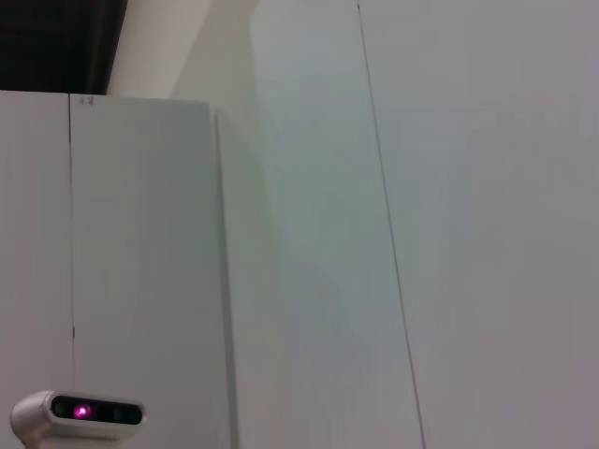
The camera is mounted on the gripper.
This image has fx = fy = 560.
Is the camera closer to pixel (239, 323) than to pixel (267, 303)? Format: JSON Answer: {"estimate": false}
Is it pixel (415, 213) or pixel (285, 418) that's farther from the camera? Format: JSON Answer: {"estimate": "pixel (285, 418)"}
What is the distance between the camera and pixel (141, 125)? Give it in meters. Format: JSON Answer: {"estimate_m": 1.52}
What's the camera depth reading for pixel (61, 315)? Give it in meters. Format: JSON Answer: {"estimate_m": 1.39}
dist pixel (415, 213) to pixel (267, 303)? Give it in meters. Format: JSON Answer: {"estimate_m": 0.57}
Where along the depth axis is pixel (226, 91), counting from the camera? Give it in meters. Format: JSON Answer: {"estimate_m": 1.44}
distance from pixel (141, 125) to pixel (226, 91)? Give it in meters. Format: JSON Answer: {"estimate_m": 0.26}
